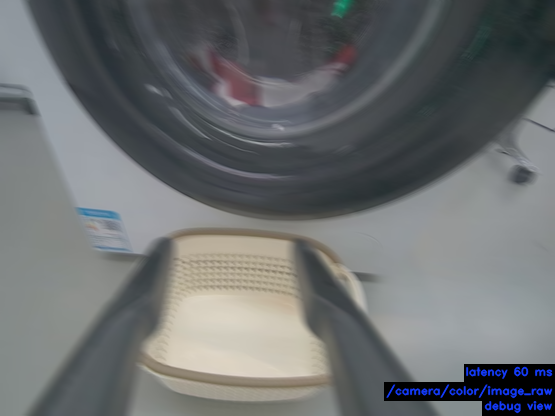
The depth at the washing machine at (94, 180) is 413 mm.
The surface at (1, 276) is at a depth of 470 mm.
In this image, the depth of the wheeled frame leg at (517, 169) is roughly 1006 mm.
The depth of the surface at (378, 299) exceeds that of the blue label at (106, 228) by 97 mm.
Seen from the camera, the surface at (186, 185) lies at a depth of 367 mm.
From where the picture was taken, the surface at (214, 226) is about 478 mm away.
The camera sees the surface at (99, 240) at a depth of 501 mm.
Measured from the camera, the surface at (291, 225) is 484 mm away.
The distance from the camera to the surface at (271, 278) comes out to 512 mm.
